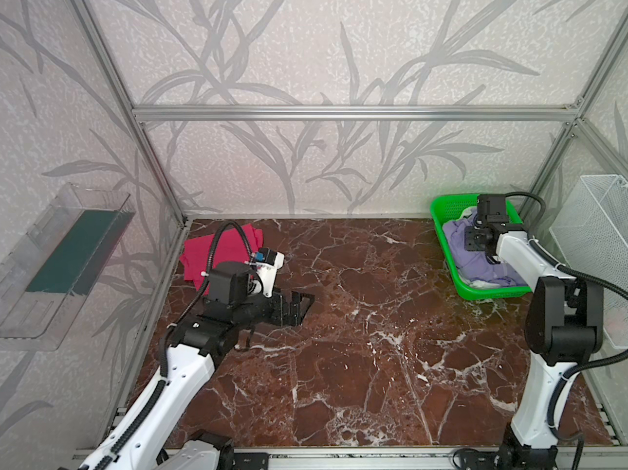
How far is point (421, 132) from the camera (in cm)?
104.4
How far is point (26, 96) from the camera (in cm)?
66.4
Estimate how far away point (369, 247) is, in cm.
116.8
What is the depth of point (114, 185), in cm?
93.2
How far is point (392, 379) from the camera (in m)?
0.881
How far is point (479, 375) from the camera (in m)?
0.892
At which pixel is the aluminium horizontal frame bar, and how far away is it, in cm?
(529, 112), 96.8 cm
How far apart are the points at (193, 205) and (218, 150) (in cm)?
26.4
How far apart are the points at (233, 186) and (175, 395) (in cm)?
83.4
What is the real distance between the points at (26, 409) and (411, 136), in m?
1.089
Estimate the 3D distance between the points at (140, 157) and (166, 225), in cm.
25.2
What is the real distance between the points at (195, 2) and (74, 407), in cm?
92.7
